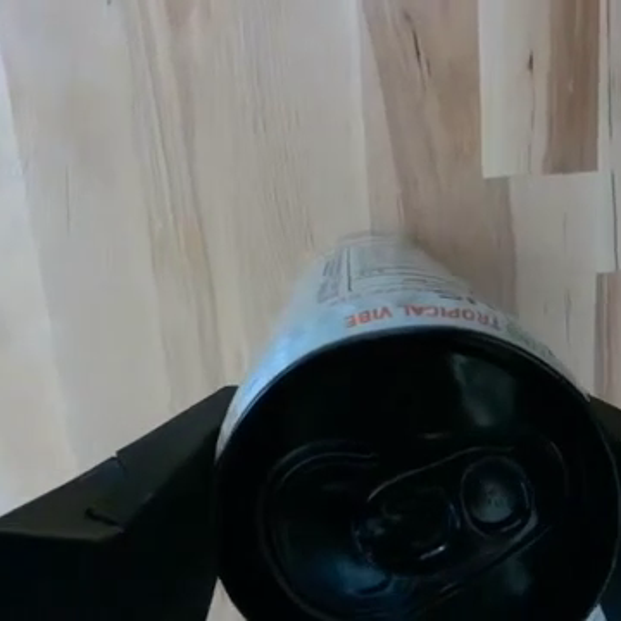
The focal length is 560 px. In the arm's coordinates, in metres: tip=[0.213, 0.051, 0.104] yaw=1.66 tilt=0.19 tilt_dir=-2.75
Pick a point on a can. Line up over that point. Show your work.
Can: pixel (420, 497)
Going straight down, the gripper lands at: (396, 412)
Gap right in the picture ≈ 0.002 m
Gap up in the picture ≈ 0.000 m
Picture right, in the arm's axes = (cos(yaw), sin(yaw)) = (cos(1.66), sin(1.66)) = (-0.089, 0.996)
Picture up, in the arm's axes = (-sin(yaw), cos(yaw)) = (-0.996, -0.089)
Move = gap right × picture right + gap up × picture up = 0.002 × (-0.089, 0.996) + 0.000 × (-0.996, -0.089) = (0.000, 0.002) m
Target = tip + move = (0.213, 0.051) + (0.000, 0.002) = (0.213, 0.053) m
Distance to move = √(0.000² + 0.002²) = 0.002 m
Already lined up (within 0.02 m)? 0.002 < 0.02, so yes
